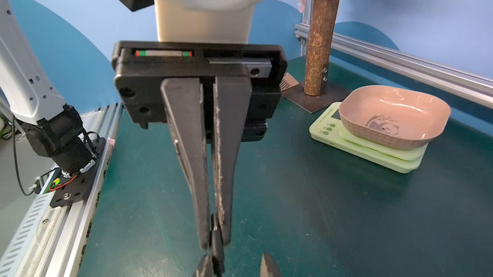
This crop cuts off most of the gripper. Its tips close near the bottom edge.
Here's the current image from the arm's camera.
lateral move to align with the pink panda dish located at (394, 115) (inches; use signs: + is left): -12.0
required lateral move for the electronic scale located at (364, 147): right
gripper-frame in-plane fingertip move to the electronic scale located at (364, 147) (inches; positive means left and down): -9.1, 2.5
